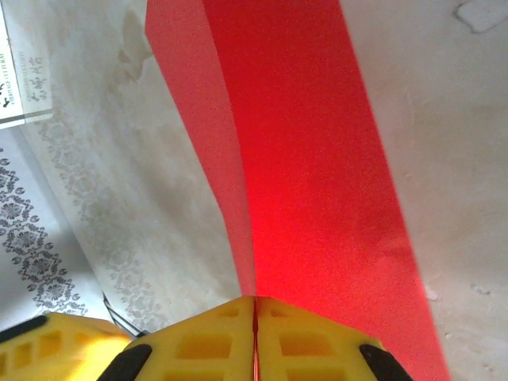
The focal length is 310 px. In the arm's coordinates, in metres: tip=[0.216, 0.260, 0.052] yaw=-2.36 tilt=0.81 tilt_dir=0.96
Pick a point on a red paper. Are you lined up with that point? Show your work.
Red paper: at (334, 254)
Going straight down, the gripper lands at: (337, 243)
Offset right in the image ~ 0.000 m
Offset up in the image ~ -0.006 m
Image right, in the arm's axes = (cos(yaw), sin(yaw)) = (cos(-2.36), sin(-2.36)) = (-0.710, -0.704)
Image up, in the arm's axes = (-sin(yaw), cos(yaw)) = (0.704, -0.710)
Move = offset right * image right + offset up * image up = 0.000 * (-0.710, -0.704) + (-0.006) * (0.704, -0.710) = (-0.004, 0.004) m
Goal = tip + move = (0.216, 0.260) + (-0.004, 0.004) = (0.212, 0.264) m
Distance to move = sqrt((-0.004)**2 + 0.004**2) = 0.006 m
Lined up (within 0.02 m)? 0.006 < 0.02, so yes
